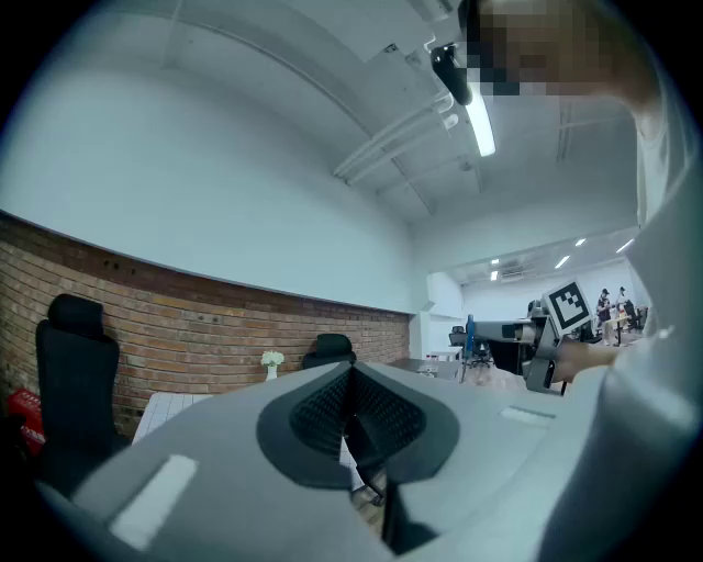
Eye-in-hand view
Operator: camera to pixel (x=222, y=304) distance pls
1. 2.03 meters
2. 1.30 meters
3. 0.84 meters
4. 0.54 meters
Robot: 3
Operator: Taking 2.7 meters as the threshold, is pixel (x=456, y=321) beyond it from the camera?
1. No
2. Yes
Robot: 2
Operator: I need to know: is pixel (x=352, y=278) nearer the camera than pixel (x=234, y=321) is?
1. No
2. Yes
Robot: 1
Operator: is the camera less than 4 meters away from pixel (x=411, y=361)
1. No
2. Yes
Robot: 2
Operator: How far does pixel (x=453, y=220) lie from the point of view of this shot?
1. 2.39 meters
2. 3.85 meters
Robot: 1
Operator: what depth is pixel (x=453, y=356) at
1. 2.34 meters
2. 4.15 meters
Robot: 1
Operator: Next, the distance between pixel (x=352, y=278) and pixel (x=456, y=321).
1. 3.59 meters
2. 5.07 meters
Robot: 2
